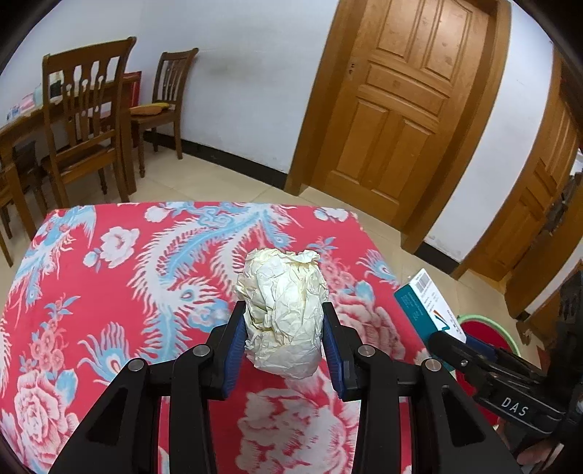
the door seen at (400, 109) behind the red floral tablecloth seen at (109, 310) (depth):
881 mm
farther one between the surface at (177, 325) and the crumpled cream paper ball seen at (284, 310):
the surface at (177, 325)
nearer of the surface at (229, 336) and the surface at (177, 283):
the surface at (229, 336)
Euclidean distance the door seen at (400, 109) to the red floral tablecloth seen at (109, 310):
1550 mm
